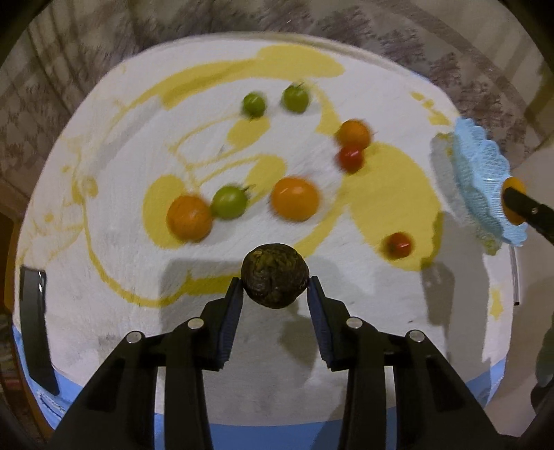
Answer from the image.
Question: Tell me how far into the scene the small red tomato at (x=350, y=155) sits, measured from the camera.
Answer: 19.5 cm

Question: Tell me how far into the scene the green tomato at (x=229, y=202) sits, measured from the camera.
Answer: 16.9 cm

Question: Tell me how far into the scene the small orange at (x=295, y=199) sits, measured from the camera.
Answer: 16.9 cm

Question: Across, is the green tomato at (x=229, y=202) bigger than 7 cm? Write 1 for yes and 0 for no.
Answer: 0

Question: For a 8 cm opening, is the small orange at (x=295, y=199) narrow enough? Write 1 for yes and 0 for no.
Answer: 1

